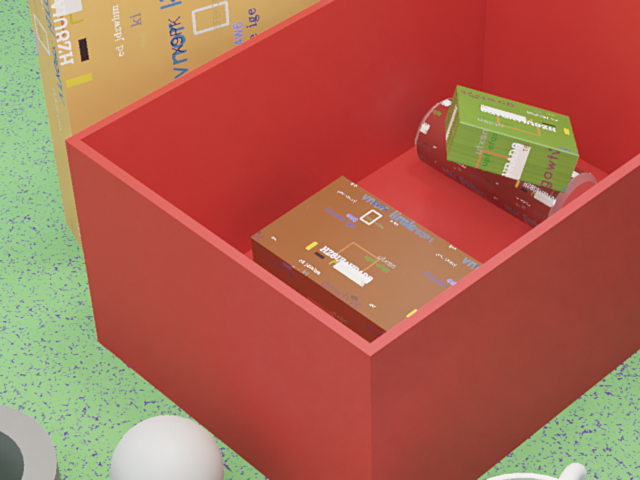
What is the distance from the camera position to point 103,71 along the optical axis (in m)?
1.064

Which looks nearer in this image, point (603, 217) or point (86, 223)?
point (603, 217)

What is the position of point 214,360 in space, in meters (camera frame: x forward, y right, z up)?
(0.986, -0.063, -0.072)

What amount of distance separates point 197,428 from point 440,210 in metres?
0.307

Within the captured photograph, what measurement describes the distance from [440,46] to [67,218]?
299mm

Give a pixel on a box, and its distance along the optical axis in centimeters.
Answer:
(510, 139), 108.2 centimeters

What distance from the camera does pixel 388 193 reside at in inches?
47.60

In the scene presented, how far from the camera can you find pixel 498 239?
1.167 m

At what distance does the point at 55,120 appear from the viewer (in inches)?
43.95

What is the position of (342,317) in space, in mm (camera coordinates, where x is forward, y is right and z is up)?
(1069, 15, -50)

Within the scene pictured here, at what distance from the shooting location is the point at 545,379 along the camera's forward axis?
1.006 metres

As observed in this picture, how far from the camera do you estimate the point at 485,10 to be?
123.1 centimetres

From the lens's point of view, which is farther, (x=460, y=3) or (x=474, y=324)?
(x=460, y=3)

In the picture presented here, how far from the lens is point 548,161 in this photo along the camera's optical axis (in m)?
1.087

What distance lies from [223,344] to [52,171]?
13.12 inches

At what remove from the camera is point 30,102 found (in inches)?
51.66

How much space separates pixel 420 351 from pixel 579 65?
37.9cm

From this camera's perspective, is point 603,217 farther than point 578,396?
No
